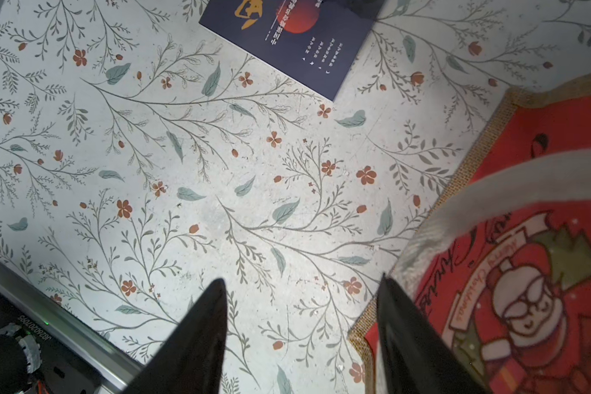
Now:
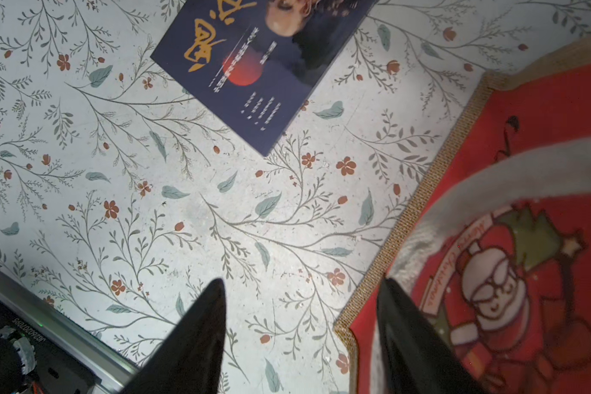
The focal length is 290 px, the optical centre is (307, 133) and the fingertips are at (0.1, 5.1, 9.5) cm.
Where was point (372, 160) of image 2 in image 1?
[393, 170]
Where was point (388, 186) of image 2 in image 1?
[408, 197]
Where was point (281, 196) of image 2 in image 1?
[299, 203]
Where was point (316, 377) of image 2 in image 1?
[328, 385]
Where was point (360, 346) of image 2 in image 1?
[375, 356]
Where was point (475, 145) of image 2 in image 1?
[499, 161]
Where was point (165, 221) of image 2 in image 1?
[180, 222]
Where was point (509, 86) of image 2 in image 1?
[535, 104]
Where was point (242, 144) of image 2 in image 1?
[261, 149]
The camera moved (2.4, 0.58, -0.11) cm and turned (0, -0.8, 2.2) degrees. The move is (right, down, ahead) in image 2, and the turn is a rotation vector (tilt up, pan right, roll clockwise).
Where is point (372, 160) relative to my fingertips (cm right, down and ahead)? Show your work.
Match in image 1: (393, 170)
Lens distortion: small
Corrected for the turn = (393, 170) rotated by (0, 0.8, -2.2) degrees = (399, 167)
Shift in x = 399 - 372 = 27 px
Pixels from centre = 399 - 307 = 92 px
Depth = (focal length · move right - pixels from centre · move ahead) / shift = (290 · 2.4 - 92 · (-0.11)) / 27 = (696 - (-10.12)) / 27 = 706.12 / 27 = 26.2 cm
Right of the camera = (x - centre x) · depth / focal length = (372 - 307) · 26.2 / 290 = 5.9 cm
Down from the camera = (y - centre y) · depth / focal length = (160 - 133) · 26.2 / 290 = 2.4 cm
Offset = (right, down, depth) - fingertips = (5.9, 2.4, 26.2) - (0.1, 5.1, 9.5) = (5.8, -2.7, 16.7) cm
Between the fingers? no
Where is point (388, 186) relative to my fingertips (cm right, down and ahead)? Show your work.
Match in image 1: (408, 197)
Lens distortion: small
Corrected for the turn = (408, 197) rotated by (0, 0.8, -2.2) degrees = (415, 193)
Shift in x = 415 - 388 = 27 px
Pixels from centre = 415 - 307 = 108 px
Depth = (focal length · move right - pixels from centre · move ahead) / shift = (290 · 2.4 - 108 · (-0.11)) / 27 = (696 - (-11.88)) / 27 = 707.88 / 27 = 26.2 cm
Right of the camera ≈ 7.3 cm
Down from the camera ≈ 4.6 cm
Offset = (right, down, depth) - fingertips = (7.3, 4.6, 26.2) - (0.1, 5.1, 9.5) = (7.2, -0.5, 16.7) cm
Between the fingers? no
